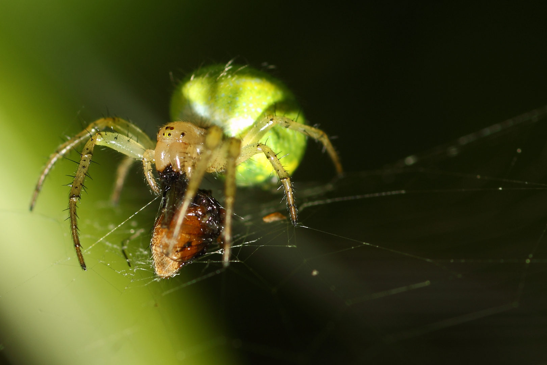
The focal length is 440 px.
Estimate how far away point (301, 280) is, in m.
0.015
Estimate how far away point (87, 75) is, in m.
0.021
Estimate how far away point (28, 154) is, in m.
0.015
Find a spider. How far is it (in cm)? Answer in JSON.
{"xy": [201, 149], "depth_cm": 1.5}
